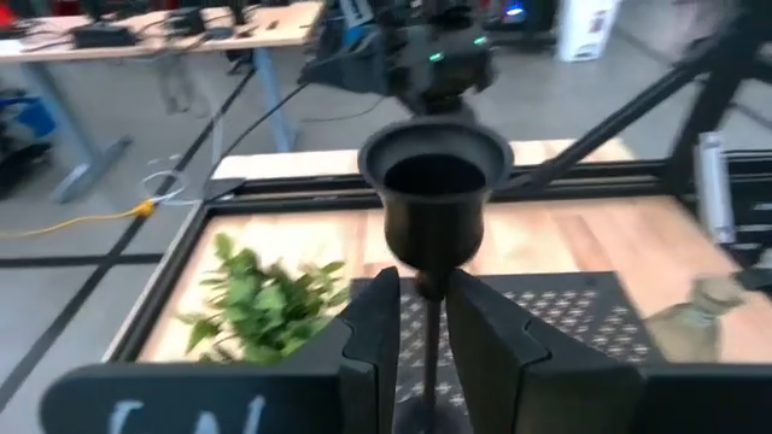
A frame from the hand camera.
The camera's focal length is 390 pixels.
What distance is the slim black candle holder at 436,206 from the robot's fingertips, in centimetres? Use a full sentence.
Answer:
The separation between the fingertips and the slim black candle holder at 436,206 measures 3.1 centimetres.
